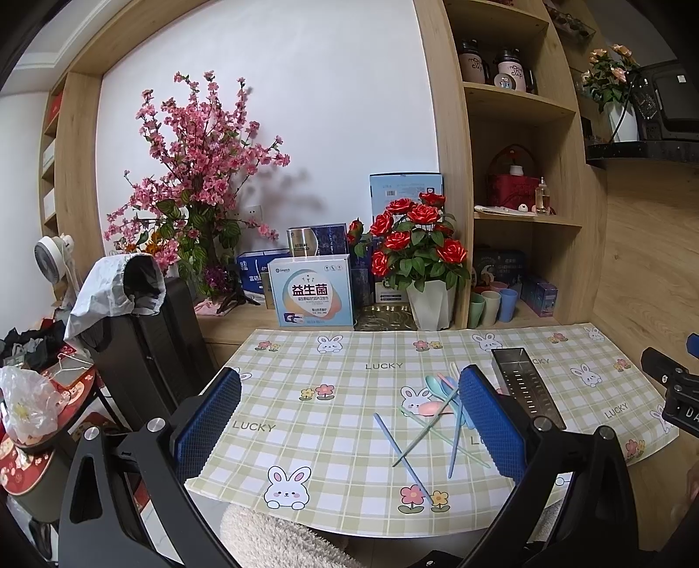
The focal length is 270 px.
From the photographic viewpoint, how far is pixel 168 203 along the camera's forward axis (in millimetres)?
845

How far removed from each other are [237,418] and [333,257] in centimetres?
57.3

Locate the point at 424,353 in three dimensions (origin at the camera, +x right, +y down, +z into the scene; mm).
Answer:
(205, 165, 680)

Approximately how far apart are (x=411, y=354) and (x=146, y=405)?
86.7 centimetres

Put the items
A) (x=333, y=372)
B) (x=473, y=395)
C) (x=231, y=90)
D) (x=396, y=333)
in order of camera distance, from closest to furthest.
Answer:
(x=473, y=395), (x=333, y=372), (x=396, y=333), (x=231, y=90)

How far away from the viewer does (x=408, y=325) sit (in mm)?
878

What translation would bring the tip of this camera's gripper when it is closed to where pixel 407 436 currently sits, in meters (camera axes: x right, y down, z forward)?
(0.110, 0.232, 0.302)

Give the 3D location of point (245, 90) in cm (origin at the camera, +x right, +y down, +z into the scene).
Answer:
(-46.1, -90.8, 90.4)

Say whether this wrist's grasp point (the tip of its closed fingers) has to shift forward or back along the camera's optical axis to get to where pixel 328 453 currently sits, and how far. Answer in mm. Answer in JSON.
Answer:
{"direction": "forward", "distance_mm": 279}

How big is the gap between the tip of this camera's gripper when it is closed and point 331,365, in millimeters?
562

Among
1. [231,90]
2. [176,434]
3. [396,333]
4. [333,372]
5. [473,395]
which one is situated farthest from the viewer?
[231,90]

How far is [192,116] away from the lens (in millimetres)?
725

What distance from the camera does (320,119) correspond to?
934 mm

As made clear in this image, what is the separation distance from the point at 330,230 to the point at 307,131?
461 mm

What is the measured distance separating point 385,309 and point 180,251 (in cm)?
92.9

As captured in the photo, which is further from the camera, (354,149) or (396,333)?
(354,149)

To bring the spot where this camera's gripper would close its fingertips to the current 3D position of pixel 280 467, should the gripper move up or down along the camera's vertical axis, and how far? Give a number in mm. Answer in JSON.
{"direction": "down", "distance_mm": 268}

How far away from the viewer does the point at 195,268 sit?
106.7 cm

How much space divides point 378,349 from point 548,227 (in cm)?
79.7

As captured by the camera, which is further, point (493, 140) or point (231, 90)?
point (231, 90)

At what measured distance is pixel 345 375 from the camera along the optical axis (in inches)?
24.59

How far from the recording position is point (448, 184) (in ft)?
2.684

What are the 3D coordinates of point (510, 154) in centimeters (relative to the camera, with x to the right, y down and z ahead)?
(60.3, -50.2, 76.7)

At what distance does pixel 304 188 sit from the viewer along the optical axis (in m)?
1.055

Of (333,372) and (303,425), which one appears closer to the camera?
(303,425)

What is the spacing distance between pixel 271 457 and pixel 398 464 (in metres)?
0.221

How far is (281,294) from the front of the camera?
907 mm
